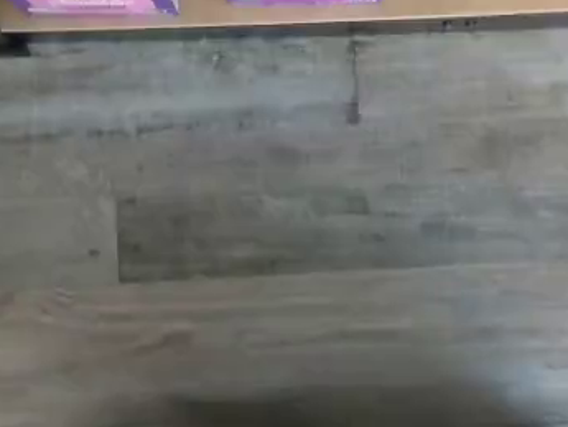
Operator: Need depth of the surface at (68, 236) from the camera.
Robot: about 964 mm
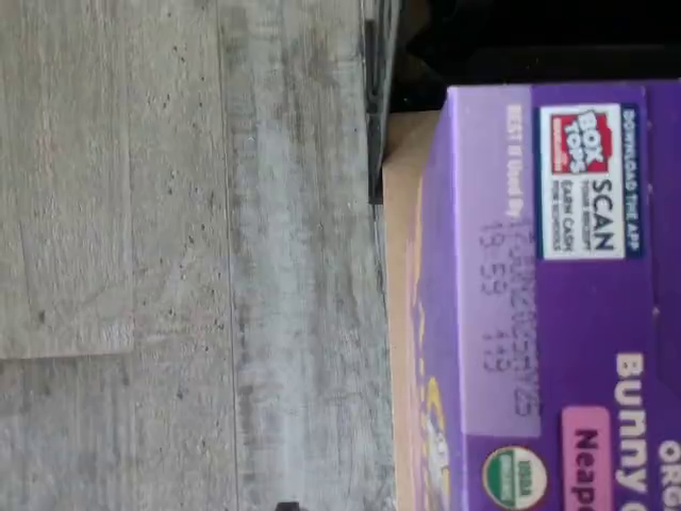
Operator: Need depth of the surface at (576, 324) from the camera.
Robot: about 102 mm
